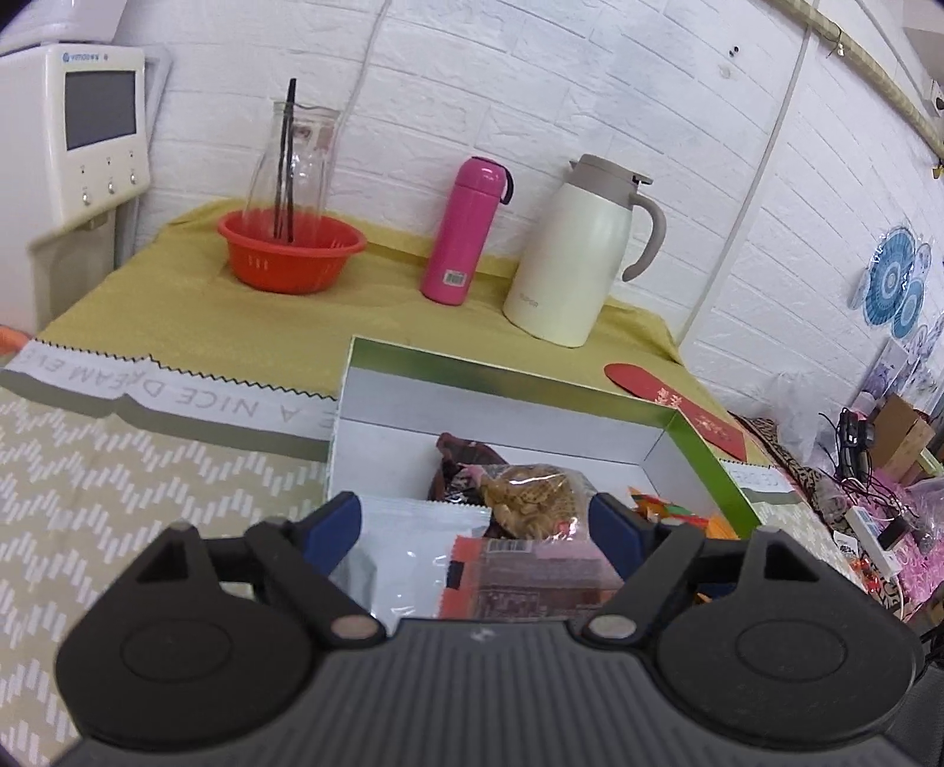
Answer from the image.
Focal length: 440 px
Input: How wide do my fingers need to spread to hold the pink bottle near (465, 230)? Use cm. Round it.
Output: 6 centimetres
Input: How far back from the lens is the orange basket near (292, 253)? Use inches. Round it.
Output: 15 inches
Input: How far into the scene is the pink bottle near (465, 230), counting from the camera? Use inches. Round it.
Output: 21 inches
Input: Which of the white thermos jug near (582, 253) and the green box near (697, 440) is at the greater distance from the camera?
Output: the white thermos jug
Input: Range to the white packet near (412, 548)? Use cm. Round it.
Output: 19 centimetres
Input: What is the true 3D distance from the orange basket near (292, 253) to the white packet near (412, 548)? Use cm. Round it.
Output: 33 centimetres
